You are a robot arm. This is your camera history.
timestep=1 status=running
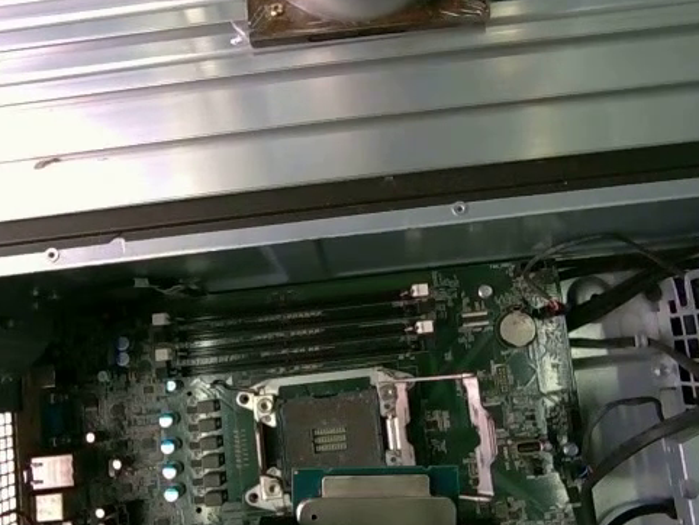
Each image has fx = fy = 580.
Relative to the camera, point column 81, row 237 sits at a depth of 19cm.
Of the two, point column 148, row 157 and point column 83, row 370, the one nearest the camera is point column 83, row 370.
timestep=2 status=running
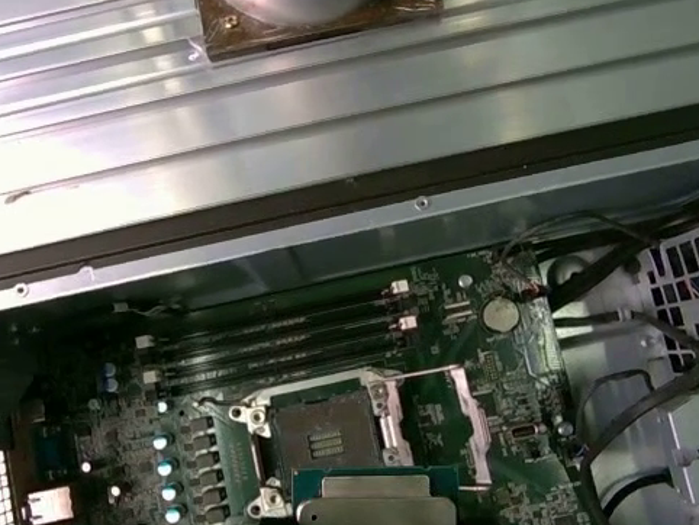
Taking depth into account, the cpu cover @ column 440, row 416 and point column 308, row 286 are 11cm apart.
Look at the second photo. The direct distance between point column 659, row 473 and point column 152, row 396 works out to 29cm.
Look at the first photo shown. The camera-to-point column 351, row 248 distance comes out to 27cm.
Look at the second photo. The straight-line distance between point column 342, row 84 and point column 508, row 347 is 20cm.
